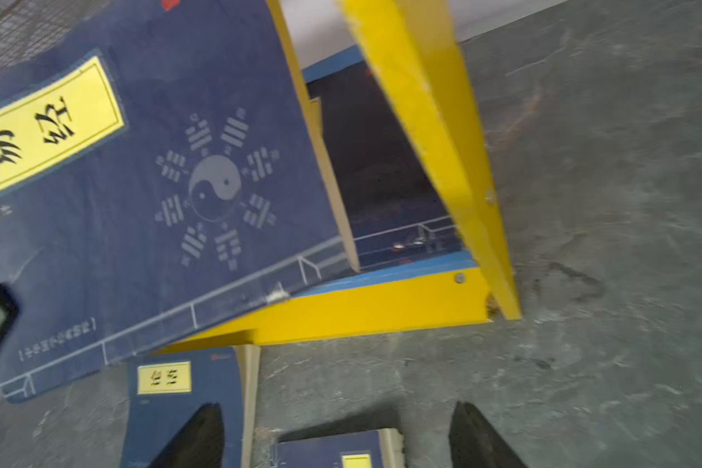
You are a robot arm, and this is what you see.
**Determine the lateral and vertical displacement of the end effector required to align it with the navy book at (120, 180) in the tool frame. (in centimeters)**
9.4 centimeters left and 2.8 centimeters up

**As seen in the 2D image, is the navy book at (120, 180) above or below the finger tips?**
above

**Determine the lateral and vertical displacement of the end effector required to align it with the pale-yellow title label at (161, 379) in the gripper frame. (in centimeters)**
20.6 centimeters left and 27.4 centimeters down

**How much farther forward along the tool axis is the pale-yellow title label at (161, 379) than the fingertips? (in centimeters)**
25.0 centimeters

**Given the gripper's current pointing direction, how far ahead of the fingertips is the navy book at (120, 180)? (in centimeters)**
8.8 centimeters

